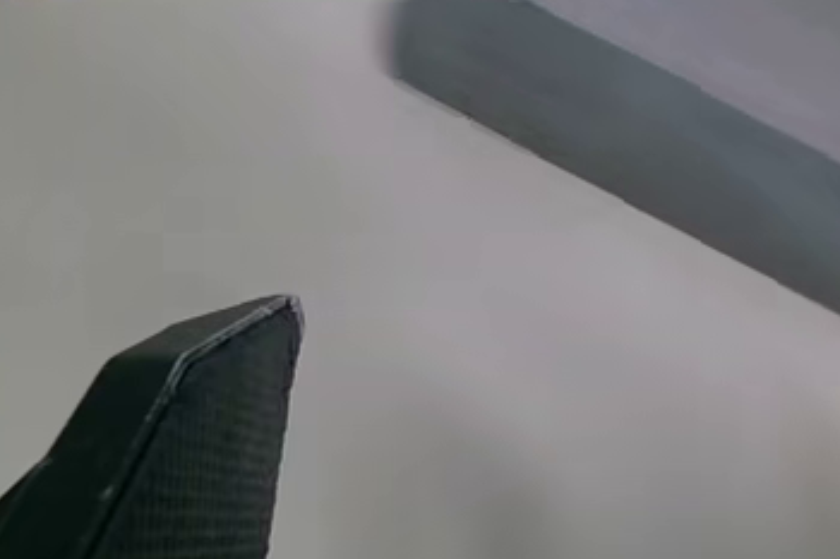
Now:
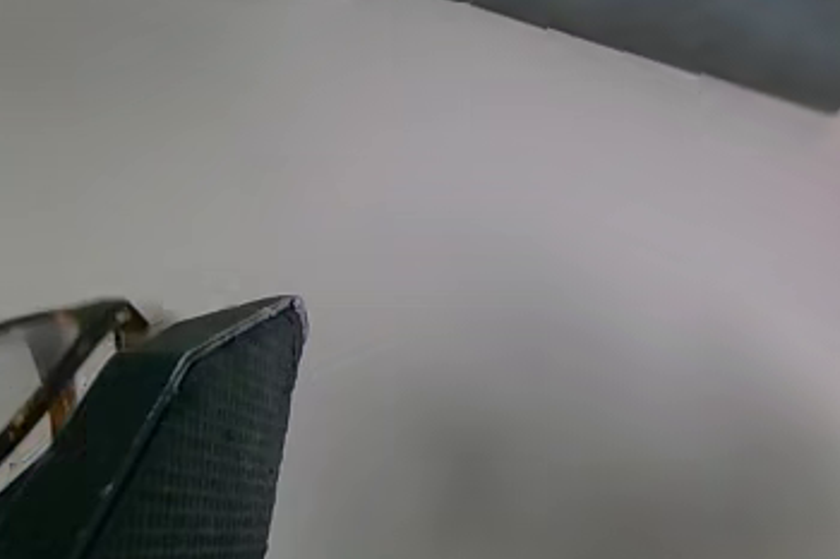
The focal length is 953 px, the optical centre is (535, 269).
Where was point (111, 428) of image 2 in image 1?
on the gripper
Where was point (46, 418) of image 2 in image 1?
out of view
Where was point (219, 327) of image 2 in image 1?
on the gripper
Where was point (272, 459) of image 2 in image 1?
on the gripper
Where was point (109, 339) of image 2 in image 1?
out of view
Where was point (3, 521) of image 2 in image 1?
on the gripper
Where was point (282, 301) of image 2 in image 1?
on the gripper
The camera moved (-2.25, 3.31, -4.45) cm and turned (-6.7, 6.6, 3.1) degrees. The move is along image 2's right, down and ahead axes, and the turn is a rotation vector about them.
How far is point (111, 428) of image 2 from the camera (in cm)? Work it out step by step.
Match in image 1: it moves with the camera, so can't triangulate
Estimated depth ≈ 6.7 cm
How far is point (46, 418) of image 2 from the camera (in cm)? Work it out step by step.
Match in image 1: out of view, so can't triangulate
Estimated depth ≈ 16.4 cm
